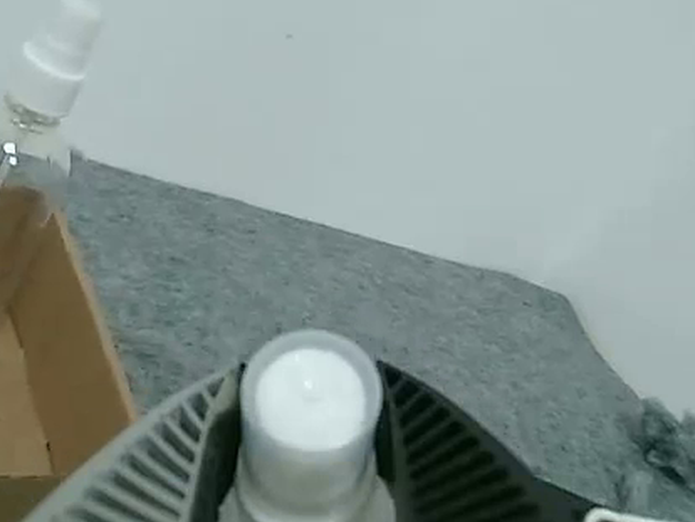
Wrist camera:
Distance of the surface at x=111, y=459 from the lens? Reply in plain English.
Judging by eye, the surface at x=111, y=459 is 10.0 cm from the camera.
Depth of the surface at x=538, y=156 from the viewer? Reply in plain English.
The surface at x=538, y=156 lies at roughly 75.9 cm from the camera.
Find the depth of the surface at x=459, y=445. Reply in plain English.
From the viewpoint of this photo, the surface at x=459, y=445 is 10.2 cm away.
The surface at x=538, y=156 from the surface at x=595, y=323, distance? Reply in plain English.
Measured in 3D, the distance from the surface at x=538, y=156 to the surface at x=595, y=323 is 20.0 cm.
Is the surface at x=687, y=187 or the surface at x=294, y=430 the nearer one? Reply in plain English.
Comparing the surface at x=687, y=187 and the surface at x=294, y=430, the smaller distance from the camera belongs to the surface at x=294, y=430.
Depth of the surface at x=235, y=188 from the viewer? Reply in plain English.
The surface at x=235, y=188 has a depth from the camera of 63.8 cm.
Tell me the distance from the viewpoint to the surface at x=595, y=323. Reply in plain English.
The surface at x=595, y=323 appears at a camera distance of 82.3 cm.
